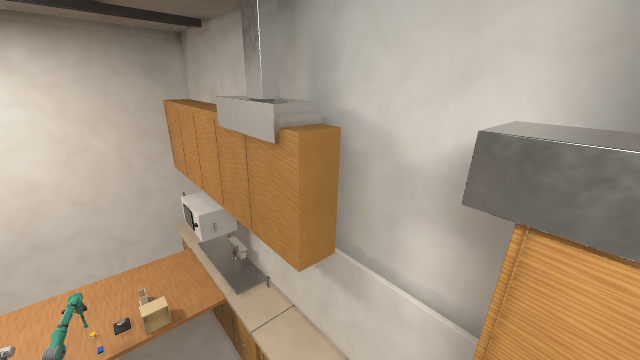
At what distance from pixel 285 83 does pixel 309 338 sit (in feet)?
7.897

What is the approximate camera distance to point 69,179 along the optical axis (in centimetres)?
382.7

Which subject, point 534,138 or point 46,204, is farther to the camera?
point 46,204

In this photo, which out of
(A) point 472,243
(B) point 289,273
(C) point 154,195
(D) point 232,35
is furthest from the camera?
(C) point 154,195

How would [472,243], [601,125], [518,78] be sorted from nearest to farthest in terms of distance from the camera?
[601,125] < [518,78] < [472,243]

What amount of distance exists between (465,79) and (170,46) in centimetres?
453.0

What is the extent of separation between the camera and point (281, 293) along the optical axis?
3.023m

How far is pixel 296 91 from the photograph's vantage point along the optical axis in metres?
2.352

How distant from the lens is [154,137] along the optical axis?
439.1 centimetres

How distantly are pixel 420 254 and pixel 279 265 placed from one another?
170.4 cm

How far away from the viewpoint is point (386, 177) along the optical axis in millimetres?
1820

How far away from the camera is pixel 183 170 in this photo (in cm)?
372.8

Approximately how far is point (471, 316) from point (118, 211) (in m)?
5.051

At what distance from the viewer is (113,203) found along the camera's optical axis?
13.984ft

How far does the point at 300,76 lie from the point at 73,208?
13.501 feet

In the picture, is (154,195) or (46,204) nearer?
(46,204)

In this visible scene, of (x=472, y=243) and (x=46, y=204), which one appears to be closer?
(x=472, y=243)

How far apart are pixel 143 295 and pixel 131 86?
3.052m

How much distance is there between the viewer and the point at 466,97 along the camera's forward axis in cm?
134.2

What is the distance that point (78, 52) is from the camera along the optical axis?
3.538m

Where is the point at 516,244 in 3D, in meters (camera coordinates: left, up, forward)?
(-0.612, -0.201, 0.821)

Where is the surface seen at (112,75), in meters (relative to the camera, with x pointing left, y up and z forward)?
(3.012, 1.517, 3.830)

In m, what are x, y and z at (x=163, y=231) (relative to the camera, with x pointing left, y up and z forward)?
(2.905, -0.956, 4.898)
